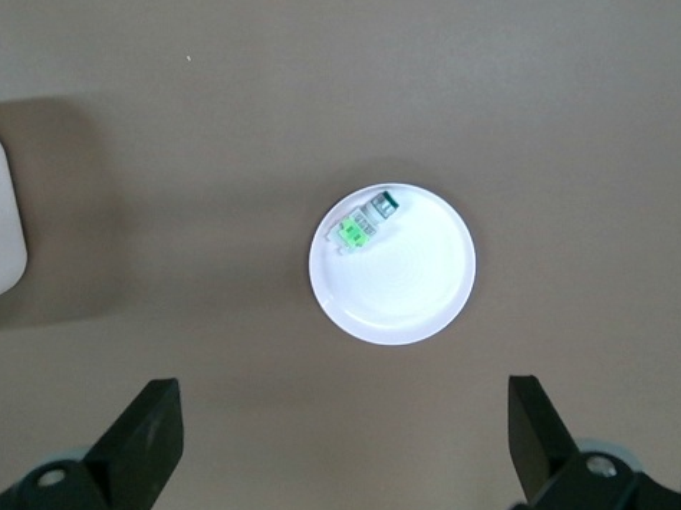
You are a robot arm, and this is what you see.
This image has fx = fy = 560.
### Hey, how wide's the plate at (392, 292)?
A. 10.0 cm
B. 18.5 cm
B.

